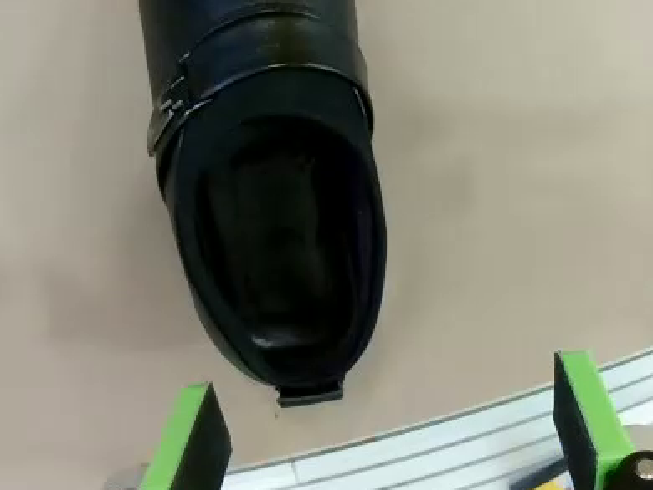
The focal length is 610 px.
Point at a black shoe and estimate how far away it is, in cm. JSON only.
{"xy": [262, 121], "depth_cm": 18.5}
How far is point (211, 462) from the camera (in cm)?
12.5
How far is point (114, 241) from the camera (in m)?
0.271
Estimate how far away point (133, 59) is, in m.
0.253
